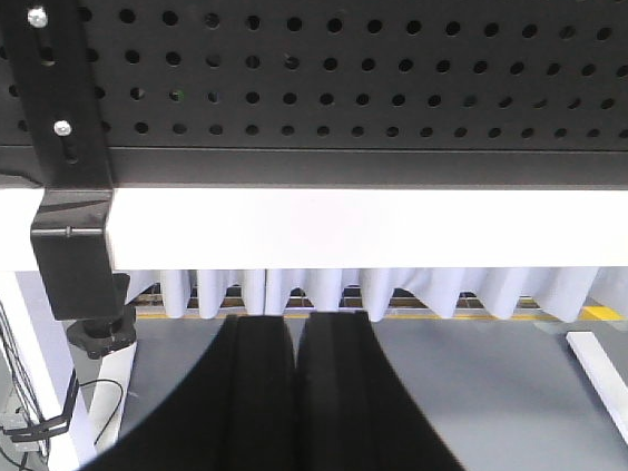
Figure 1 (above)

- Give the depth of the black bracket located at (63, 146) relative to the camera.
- 0.246 meters
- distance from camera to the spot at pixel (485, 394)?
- 1.223 meters
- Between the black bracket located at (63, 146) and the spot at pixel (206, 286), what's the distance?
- 0.990 meters
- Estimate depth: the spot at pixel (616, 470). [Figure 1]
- 1.109 meters
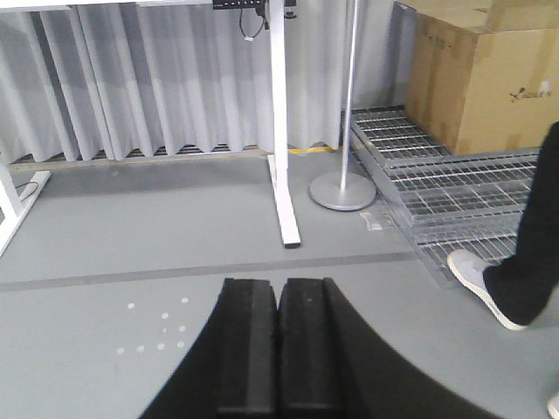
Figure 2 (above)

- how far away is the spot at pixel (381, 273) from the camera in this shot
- 1.419 meters
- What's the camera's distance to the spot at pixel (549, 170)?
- 0.926 meters
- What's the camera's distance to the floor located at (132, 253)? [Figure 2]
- 1.536 meters
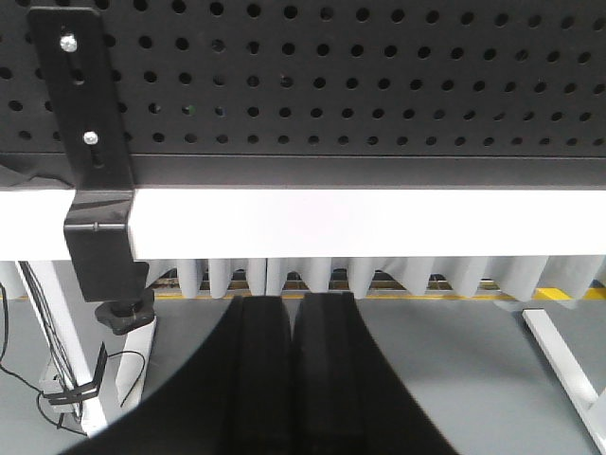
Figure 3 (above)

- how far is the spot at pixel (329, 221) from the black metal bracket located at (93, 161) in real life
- 0.133 meters
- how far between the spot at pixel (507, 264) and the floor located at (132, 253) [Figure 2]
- 1.193 meters
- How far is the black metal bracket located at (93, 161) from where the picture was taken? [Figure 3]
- 0.255 meters
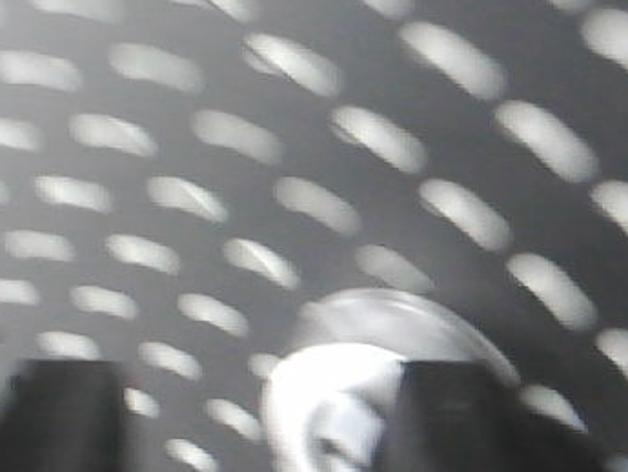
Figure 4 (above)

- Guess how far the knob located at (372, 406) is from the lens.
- 0.134 meters
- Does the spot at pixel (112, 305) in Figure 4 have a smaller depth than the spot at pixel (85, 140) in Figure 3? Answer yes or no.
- yes
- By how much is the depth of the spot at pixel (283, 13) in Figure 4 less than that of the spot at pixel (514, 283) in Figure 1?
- 1.164 meters
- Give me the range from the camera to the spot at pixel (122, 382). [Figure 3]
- 1.062 meters
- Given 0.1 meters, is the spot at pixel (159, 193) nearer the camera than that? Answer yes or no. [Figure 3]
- no
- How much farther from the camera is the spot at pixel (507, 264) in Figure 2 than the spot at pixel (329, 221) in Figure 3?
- 0.911 meters
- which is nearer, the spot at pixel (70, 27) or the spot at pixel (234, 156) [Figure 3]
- the spot at pixel (70, 27)
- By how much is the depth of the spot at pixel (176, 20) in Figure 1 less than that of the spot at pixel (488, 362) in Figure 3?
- 0.981 meters
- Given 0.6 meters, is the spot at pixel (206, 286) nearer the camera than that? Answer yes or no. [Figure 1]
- no
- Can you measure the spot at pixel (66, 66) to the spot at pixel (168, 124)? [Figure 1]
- 0.048 meters
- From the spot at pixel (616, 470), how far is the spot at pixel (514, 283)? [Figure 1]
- 0.411 meters
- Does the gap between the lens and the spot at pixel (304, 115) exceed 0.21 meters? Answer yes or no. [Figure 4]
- no
